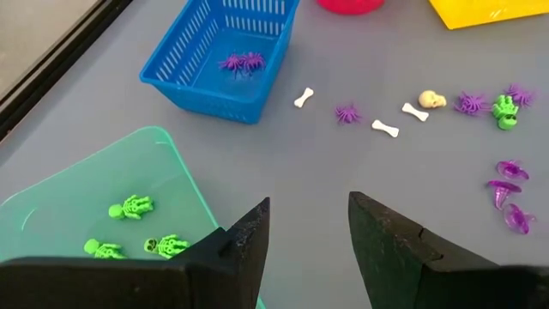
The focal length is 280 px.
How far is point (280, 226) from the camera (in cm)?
23.3
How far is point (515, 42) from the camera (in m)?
0.309
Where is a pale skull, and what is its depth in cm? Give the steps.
Location: (432, 99)
Edge pixels: (418, 99), (446, 99)
Apparent span = 446 - 418 = 28 px
Real span ≈ 2.6 cm
Distance from the camera = focal length × real span / apparent span = 280 × 2.6 / 28 = 26.0 cm
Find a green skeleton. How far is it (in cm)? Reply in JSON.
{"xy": [503, 109], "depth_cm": 26.0}
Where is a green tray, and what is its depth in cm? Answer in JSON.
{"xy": [163, 163], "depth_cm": 24.3}
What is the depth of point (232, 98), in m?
0.227
